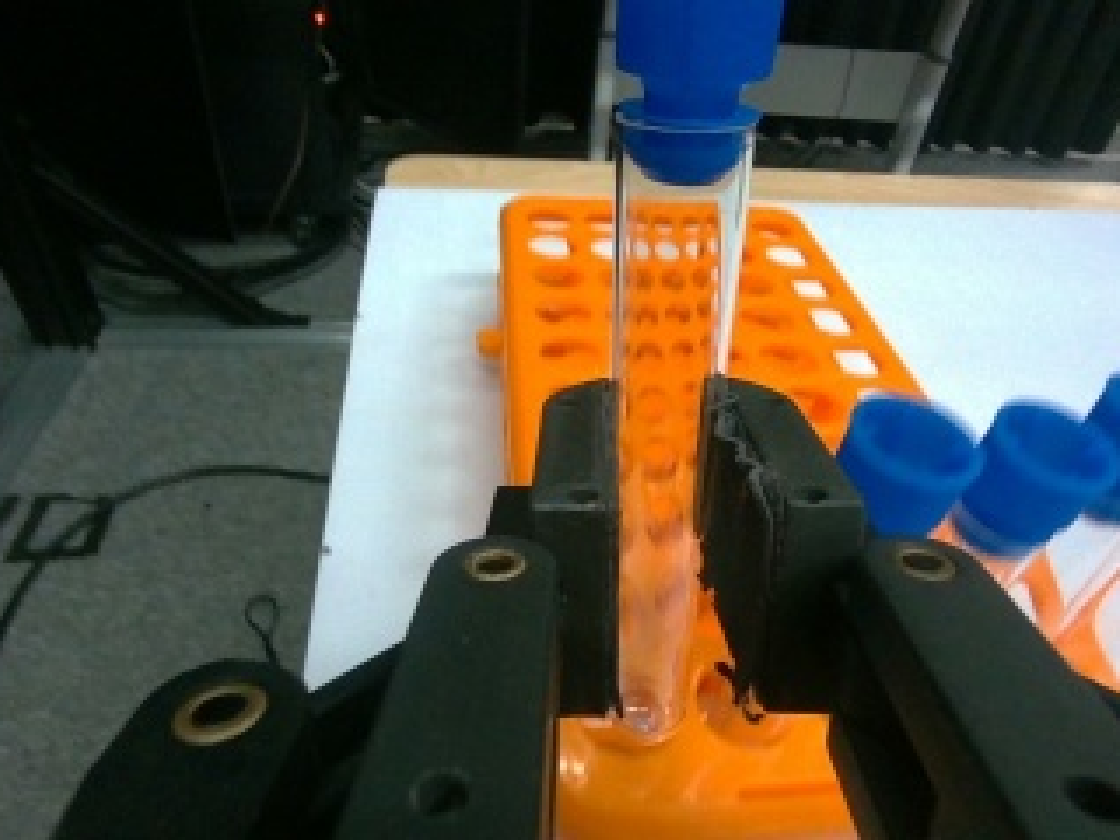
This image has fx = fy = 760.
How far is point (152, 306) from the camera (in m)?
1.352
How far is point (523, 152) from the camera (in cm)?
204.7
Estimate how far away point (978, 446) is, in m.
0.095
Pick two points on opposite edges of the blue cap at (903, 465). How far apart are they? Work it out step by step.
True size ≈ 1.3 cm
Edge pixels: (852, 423), (950, 503)
Size in pixels = √((950 - 852)² + (503 - 423)²) = 127 px
